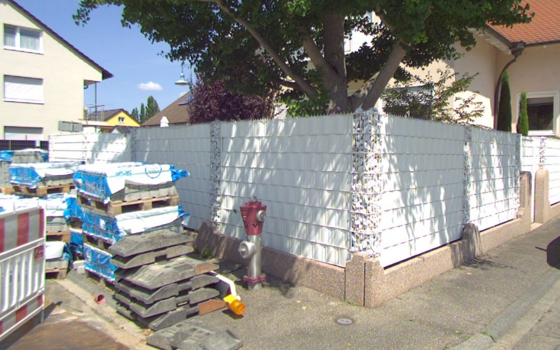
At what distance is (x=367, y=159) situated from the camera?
4746 mm

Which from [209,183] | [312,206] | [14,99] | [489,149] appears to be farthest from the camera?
[14,99]

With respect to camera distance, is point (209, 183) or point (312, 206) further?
point (209, 183)

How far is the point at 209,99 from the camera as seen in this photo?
667 inches

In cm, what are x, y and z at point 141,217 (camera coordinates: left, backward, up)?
(154, -515, -45)

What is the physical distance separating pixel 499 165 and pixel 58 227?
7054 mm

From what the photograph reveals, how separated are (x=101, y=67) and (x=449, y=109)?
22981 mm

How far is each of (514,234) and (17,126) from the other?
26.6m

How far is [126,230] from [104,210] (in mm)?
358

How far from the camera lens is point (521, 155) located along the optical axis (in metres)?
9.14

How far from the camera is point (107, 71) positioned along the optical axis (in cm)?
2923

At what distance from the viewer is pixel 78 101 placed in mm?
28278

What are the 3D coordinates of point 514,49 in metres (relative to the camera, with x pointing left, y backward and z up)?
(-7.70, -14.84, 3.98)

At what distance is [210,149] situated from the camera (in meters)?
6.89

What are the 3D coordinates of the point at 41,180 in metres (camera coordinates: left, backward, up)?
(3.68, -7.15, -0.08)

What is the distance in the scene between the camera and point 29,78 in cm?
2661

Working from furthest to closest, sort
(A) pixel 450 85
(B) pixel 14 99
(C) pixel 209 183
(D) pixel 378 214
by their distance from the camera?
(B) pixel 14 99 → (A) pixel 450 85 → (C) pixel 209 183 → (D) pixel 378 214

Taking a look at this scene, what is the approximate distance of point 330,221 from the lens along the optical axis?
5.16 m

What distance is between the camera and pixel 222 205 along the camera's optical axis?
6.77 metres

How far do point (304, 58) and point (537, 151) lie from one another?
665cm

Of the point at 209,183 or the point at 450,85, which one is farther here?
the point at 450,85

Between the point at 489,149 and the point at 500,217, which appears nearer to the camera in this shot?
the point at 489,149

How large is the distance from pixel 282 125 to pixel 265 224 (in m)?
1.28
